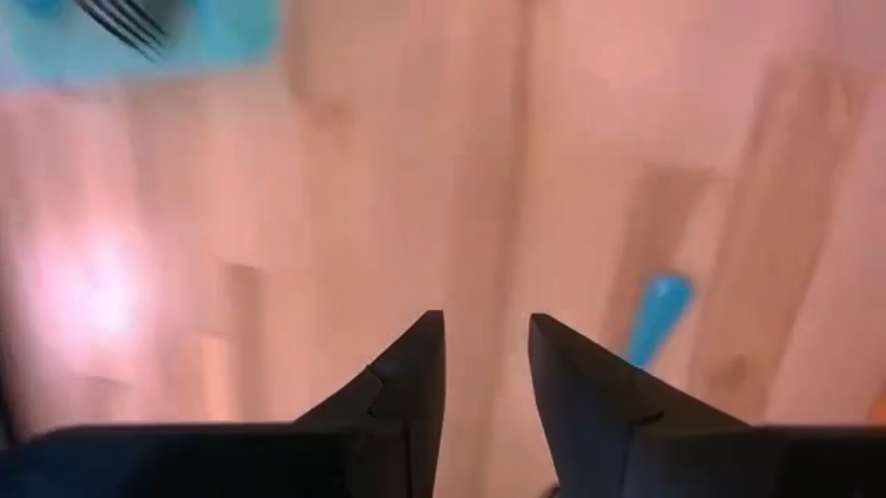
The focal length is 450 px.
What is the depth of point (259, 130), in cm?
24.3
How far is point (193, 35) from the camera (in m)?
0.234
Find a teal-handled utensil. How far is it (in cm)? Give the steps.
Position in the image: (669, 292)
Endpoints: (639, 308), (672, 328)
Size in the image = √((672 - 639)² + (328 - 308)²) = 39 px
True size ≈ 2.0 cm
Depth = focal length × true size / size in the image = 450 × 2.0 / 39 = 23.1 cm
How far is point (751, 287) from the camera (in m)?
0.215
